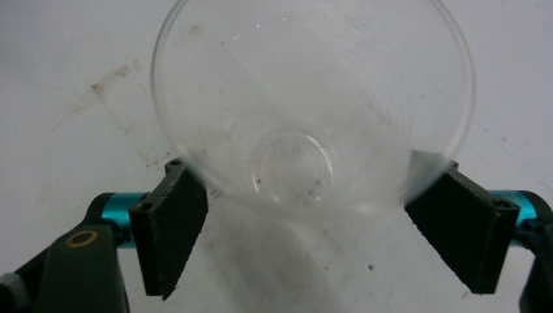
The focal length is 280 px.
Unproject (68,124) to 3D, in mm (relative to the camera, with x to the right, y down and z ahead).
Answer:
(-117, -18, 158)

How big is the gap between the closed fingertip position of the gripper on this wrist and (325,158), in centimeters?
4.5

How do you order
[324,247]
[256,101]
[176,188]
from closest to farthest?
[176,188] < [324,247] < [256,101]

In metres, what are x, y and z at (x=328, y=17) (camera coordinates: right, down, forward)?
(0.034, -0.090, 0.184)

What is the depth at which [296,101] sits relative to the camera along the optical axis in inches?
6.46

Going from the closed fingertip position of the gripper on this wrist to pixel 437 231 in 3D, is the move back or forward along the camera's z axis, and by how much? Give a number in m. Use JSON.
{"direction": "back", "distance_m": 0.024}

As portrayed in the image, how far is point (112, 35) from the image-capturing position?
178 mm

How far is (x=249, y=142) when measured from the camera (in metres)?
0.156

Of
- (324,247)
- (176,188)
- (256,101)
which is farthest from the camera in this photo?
(256,101)

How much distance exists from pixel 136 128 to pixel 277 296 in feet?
0.380

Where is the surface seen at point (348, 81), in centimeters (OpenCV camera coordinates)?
(4.3, -4.4, 16.8)

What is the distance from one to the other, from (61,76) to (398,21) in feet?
0.695

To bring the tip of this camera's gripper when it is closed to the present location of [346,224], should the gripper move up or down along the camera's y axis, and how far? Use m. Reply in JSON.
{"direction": "down", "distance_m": 0.028}

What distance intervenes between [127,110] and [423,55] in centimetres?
18.1

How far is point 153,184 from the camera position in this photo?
14.8 centimetres

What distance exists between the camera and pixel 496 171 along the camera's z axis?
152 mm

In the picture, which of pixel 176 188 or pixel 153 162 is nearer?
pixel 176 188

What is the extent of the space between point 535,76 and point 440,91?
0.199 ft

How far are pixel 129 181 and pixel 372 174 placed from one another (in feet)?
0.420

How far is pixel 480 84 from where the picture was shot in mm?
169

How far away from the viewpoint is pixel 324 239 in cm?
14.0

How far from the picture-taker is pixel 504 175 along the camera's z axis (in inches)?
5.95

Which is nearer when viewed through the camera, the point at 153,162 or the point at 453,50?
the point at 153,162

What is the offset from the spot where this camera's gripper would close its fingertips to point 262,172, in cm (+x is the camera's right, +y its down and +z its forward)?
(-1.6, 0.2, 3.8)

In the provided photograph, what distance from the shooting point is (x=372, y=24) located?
7.17 inches

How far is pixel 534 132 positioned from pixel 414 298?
11.7 centimetres

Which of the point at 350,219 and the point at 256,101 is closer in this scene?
the point at 350,219
